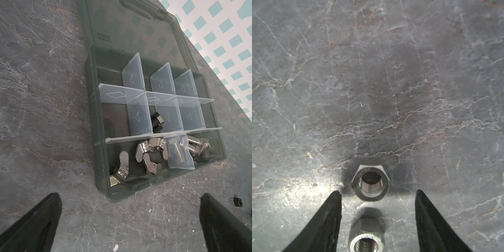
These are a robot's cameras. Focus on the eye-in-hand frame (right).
Measure the sideways offset of the silver nut near (367, 237) from the jaws. -> 0.007 metres left.
In the gripper's frame of reference, is the silver nut near (367, 237) up or down from the jaws' axis, and how much? -> 0.037 metres down.
